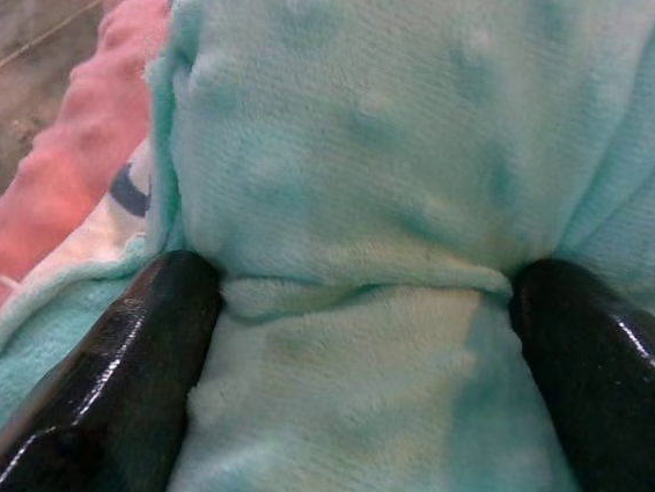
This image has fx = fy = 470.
> Based on this photo, what's the distance between the spot at [580, 154] and the spot at [10, 355] in inches? No need to be exact.
5
> is the spot at [412, 454] further away than 1.3 inches from cam
yes
> How far from the camera would you say the spot at [108, 280] is in inches? No need to be exact.
4
> What distance separates the spot at [10, 355] from the camera in inches? No need to be exact.
4
> In this picture, how far from the camera is the spot at [580, 154] in inches? No need to be exact.
3
> How much distance separates the camera from the spot at [644, 318] in inches? No need to be exact.
3
> How much distance separates the camera from the spot at [242, 70] in inches? No need to be exact.
3
> Camera distance of the spot at [418, 346] in inches? No need to be exact.
3
